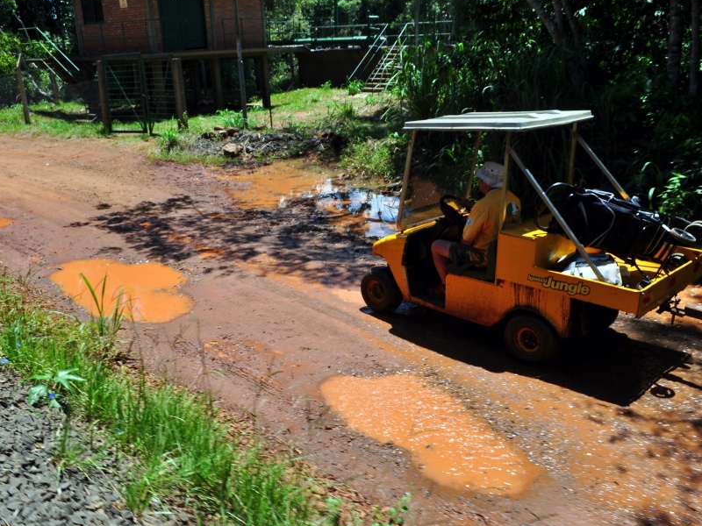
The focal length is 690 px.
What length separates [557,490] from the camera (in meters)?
4.25

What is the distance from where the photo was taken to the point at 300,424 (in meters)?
5.03

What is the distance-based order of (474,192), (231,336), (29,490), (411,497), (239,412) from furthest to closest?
1. (474,192)
2. (231,336)
3. (239,412)
4. (411,497)
5. (29,490)

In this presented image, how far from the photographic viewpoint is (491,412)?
5.14 meters

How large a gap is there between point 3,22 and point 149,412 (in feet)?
93.2

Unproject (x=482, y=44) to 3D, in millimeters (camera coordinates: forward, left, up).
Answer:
(11939, -2248, 3755)

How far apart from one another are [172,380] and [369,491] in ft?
6.58

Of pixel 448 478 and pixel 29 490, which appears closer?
pixel 29 490

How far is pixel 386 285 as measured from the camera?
6.85 metres

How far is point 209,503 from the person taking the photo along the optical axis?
363 cm

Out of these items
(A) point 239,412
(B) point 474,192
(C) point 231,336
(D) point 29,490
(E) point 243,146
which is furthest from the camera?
(E) point 243,146

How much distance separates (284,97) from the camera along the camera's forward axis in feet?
88.0

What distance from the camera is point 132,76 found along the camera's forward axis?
2349 centimetres

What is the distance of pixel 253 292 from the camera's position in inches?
300

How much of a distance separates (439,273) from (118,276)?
3.93 meters

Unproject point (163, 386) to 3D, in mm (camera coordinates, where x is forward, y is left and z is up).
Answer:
(4998, 1356, -892)

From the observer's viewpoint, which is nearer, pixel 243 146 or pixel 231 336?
pixel 231 336

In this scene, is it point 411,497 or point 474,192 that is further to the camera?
point 474,192

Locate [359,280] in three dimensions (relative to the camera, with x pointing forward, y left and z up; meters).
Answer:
(8.05, -0.10, -0.20)

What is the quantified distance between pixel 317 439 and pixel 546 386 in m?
1.92

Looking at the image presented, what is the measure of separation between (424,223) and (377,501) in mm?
3411

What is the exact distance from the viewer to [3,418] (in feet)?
12.8

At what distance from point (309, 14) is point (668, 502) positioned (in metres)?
38.8
